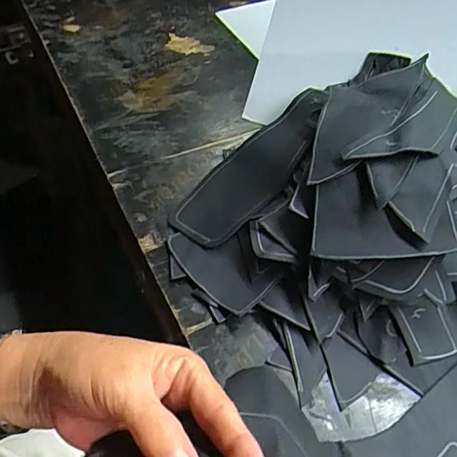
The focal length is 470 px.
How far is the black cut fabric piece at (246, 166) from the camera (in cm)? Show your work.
Endpoints: (176, 229), (327, 95)
Real size ~ 18.2 cm
Apparent size = sqrt((327 - 176)**2 + (229 - 95)**2) = 202 px
Depth = focal length * real size / apparent size = 470 * 18.2 / 202 = 42.3 cm
